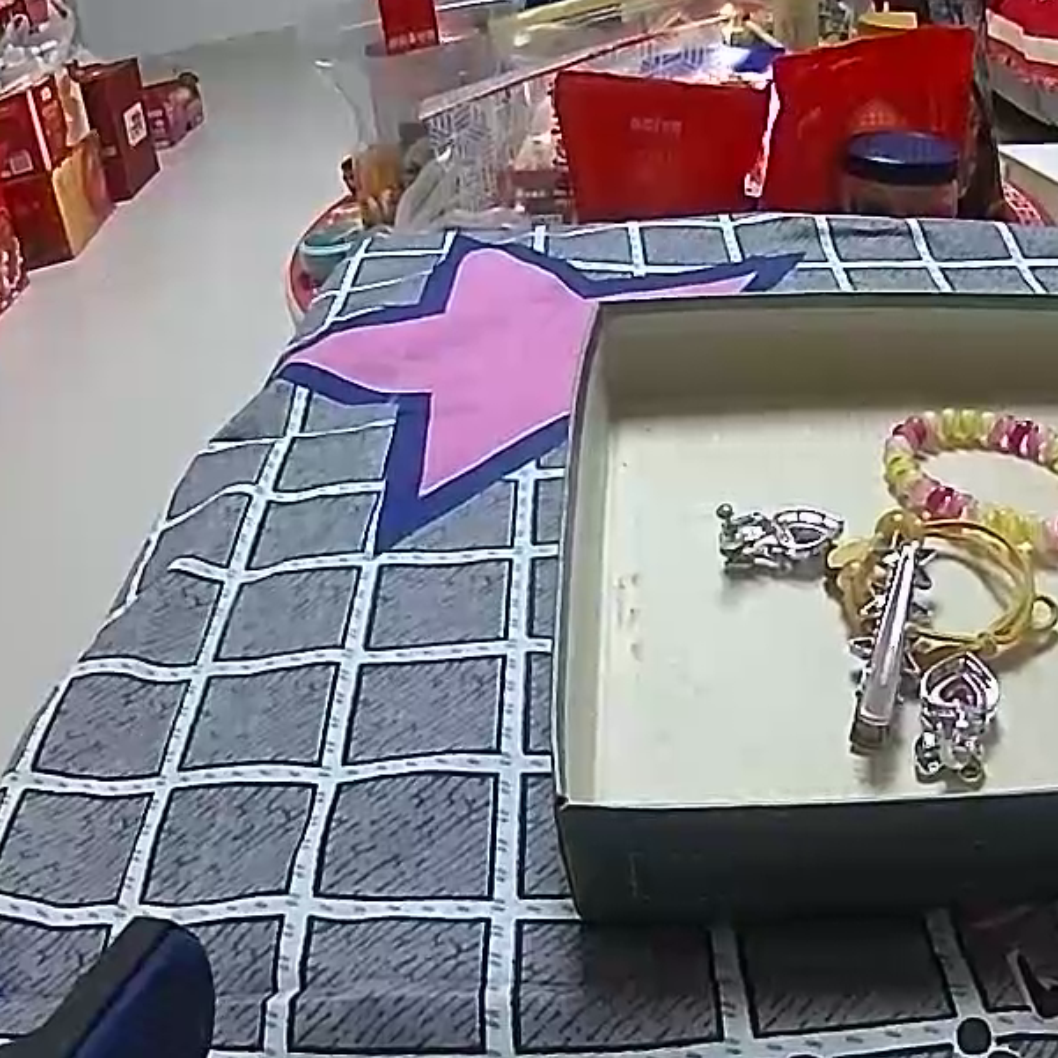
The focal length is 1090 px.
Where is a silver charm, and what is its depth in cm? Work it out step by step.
Location: (752, 536)
Opposite edges: (719, 538), (839, 542)
Span in pixels = √((839 − 719)² + (542 − 538)²) = 120 px
True span ≈ 3.3 cm
Distance = focal length × true span / span in pixels = 1090 × 3.3 / 120 = 30.0 cm
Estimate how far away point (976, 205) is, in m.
0.984
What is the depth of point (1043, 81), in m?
1.961
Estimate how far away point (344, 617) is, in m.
0.287
